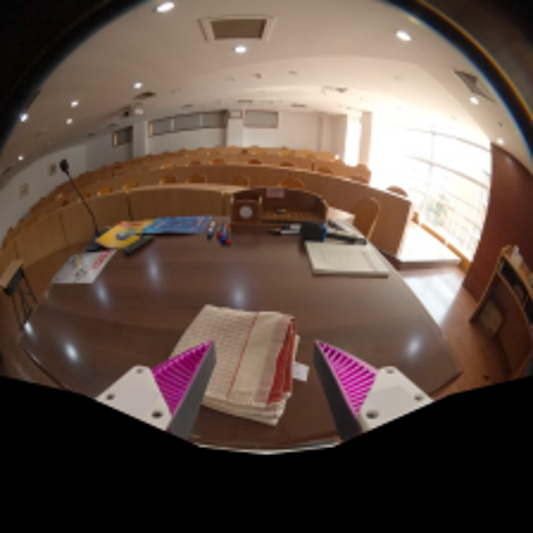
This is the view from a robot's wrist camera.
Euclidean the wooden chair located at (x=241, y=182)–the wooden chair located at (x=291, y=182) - 67.7 cm
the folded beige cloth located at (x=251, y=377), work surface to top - 5.6 cm
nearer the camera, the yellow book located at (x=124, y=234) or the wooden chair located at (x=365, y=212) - The yellow book
